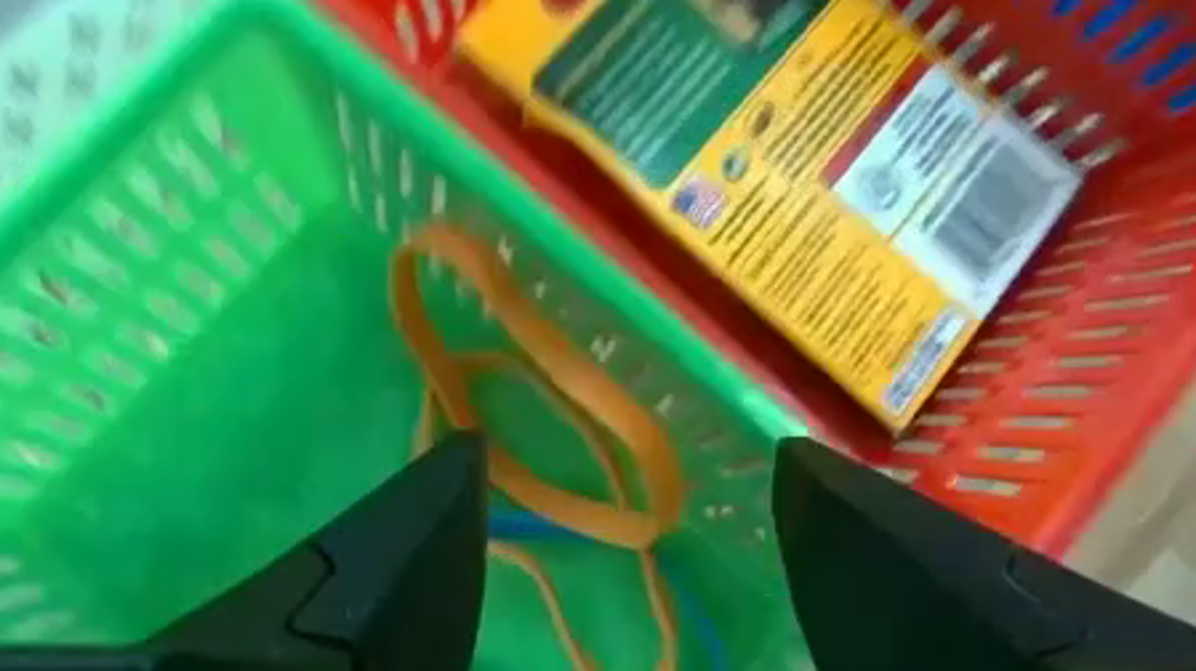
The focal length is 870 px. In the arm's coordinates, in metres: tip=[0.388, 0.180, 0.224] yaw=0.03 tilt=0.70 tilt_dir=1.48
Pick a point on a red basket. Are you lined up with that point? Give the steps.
Red basket: pixel (1192, 251)
Going straight down, the gripper lands at: (581, 538)
Offset right in the picture: about 0.097 m
Offset up in the picture: about 0.043 m
Picture right, in the arm's axes = (cos(yaw), sin(yaw)) = (cos(0.03), sin(0.03)) = (1.000, 0.030)
Picture up, in the arm's axes = (-sin(yaw), cos(yaw)) = (-0.030, 1.000)
Move = offset right * picture right + offset up * picture up = 0.097 * (1.000, 0.030) + 0.043 * (-0.030, 1.000) = (0.096, 0.046) m
Target = tip + move = (0.388, 0.180) + (0.096, 0.046) = (0.484, 0.226) m
Length of the move = sqrt(0.096^2 + 0.046^2) = 0.106 m
Lined up (within 0.02 m)? 0.106 >= 0.02, so no
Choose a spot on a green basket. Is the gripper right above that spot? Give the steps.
Green basket: pixel (22, 358)
Going straight down, the gripper lands at: (581, 538)
Offset right in the picture: about -0.094 m
Offset up in the picture: about 0.025 m
Picture right, in the arm's axes = (cos(yaw), sin(yaw)) = (cos(0.03), sin(0.03)) = (1.000, 0.030)
Picture up, in the arm's axes = (-sin(yaw), cos(yaw)) = (-0.030, 1.000)
Move = offset right * picture right + offset up * picture up = -0.094 * (1.000, 0.030) + 0.025 * (-0.030, 1.000) = (-0.095, 0.022) m
Target = tip + move = (0.388, 0.180) + (-0.095, 0.022) = (0.293, 0.202) m
Length of the move = sqrt((-0.095)^2 + 0.022^2) = 0.098 m
Lined up (within 0.02 m)? 0.098 >= 0.02, so no
